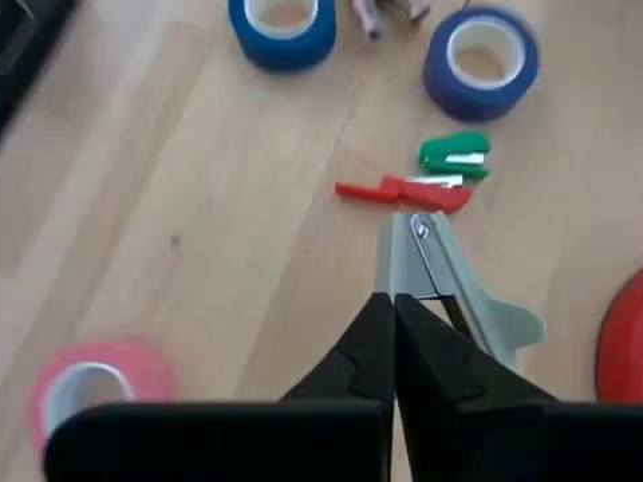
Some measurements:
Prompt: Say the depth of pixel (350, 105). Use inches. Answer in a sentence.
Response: In camera coordinates, pixel (350, 105) has a depth of 10.0in.

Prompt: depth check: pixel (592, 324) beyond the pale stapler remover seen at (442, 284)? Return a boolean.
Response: true

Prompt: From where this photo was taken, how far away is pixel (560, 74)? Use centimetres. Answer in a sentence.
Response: Pixel (560, 74) lies at roughly 25.0cm from the camera.

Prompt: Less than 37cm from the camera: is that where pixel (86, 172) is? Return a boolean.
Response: true

